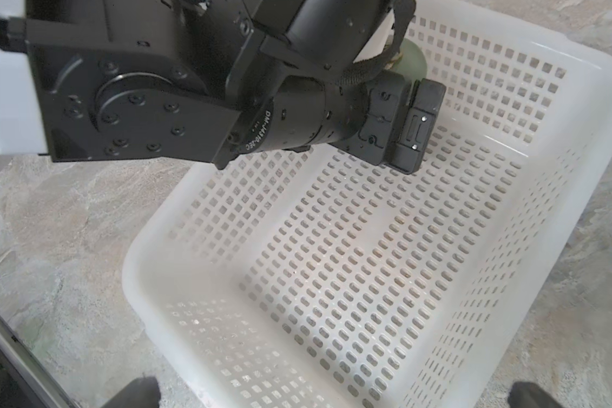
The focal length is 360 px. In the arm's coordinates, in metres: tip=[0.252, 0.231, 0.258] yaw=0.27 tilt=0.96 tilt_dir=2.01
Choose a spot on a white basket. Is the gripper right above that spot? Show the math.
White basket: at (323, 280)
Going straight down, the gripper lands at: (405, 389)
Offset right in the picture ≈ -0.074 m
Offset up in the picture ≈ 0.089 m
Picture right, in the arm's axes = (cos(yaw), sin(yaw)) = (cos(0.27), sin(0.27)) = (0.964, 0.267)
Picture up, in the arm's axes = (-sin(yaw), cos(yaw)) = (-0.267, 0.964)
Move = offset right × picture right + offset up × picture up = -0.074 × (0.964, 0.267) + 0.089 × (-0.267, 0.964) = (-0.095, 0.066) m
Target = tip + move = (0.252, 0.231) + (-0.095, 0.066) = (0.157, 0.297) m
Distance to move = √((-0.095)² + 0.066²) = 0.116 m
Lined up (within 0.02 m)? 0.116 ≥ 0.02, so no
